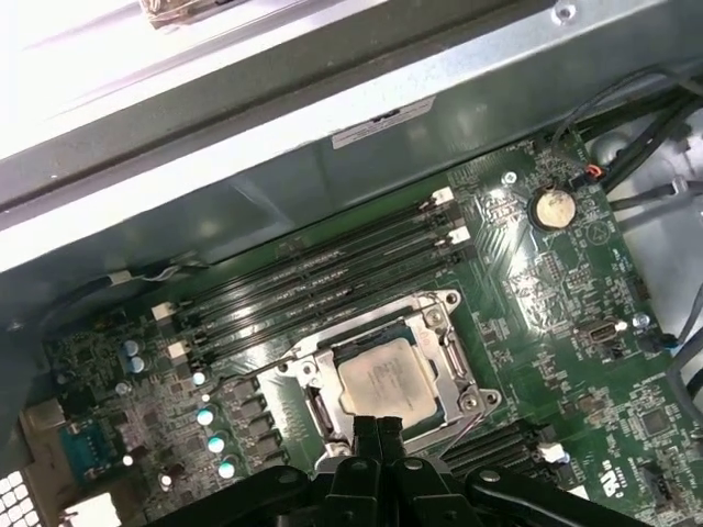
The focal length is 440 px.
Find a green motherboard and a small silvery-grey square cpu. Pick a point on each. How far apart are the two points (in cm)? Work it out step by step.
Green motherboard: at (549, 287), depth ≈ 22.6 cm
Small silvery-grey square cpu: at (385, 379), depth ≈ 21.7 cm
Gap across the image ≈ 9.8 cm
Depth gap = 22.6 − 21.7 = 0.9 cm
Straight-line distance = √(gap across the image² + depth gap²) = √(9.8² + 0.9²) = 9.8 cm
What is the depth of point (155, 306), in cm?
20.9
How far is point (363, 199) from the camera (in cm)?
21.7
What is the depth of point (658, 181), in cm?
24.3
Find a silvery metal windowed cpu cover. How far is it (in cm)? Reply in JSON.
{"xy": [453, 348], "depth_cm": 21.9}
